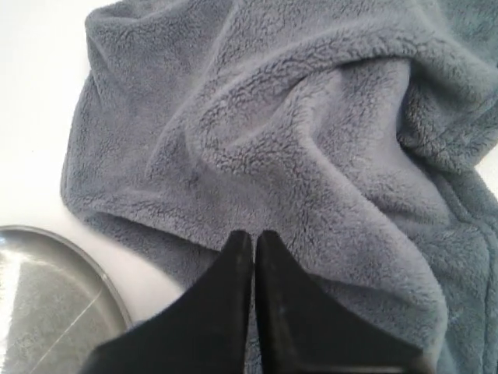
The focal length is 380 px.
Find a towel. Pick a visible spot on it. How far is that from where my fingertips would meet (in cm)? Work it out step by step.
Where the fingertips would meet: at (253, 278), depth ≈ 12.0 cm
Towel: at (332, 124), depth ≈ 16.9 cm
Ahead = object depth − fingertip depth = 16.9 − 12.0 = 4.9 cm
Right of the fingertips ≈ 3.6 cm
Down from the fingertips ≈ -5.4 cm
Distance = √(ahead² + right² + down²) = √(4.9² + 3.6² + (-5.4)²) = 8.1 cm
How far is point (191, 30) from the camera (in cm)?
23.8
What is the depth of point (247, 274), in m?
0.094
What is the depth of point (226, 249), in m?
0.101
